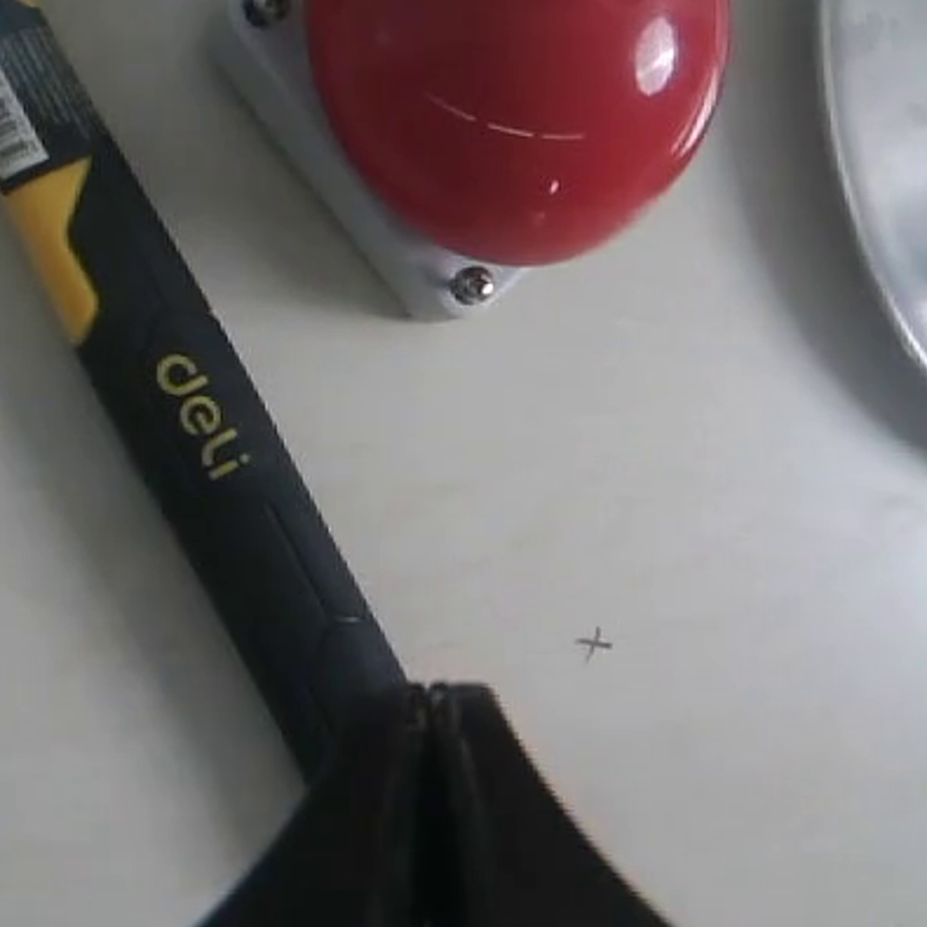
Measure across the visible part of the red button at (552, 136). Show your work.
Actual size ≈ 9.1 cm
Edges: (271, 136), (705, 136)
Size in the image = 705 − 271 = 434 px
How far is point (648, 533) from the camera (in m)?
0.298
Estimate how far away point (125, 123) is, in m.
0.250
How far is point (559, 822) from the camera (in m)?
0.089
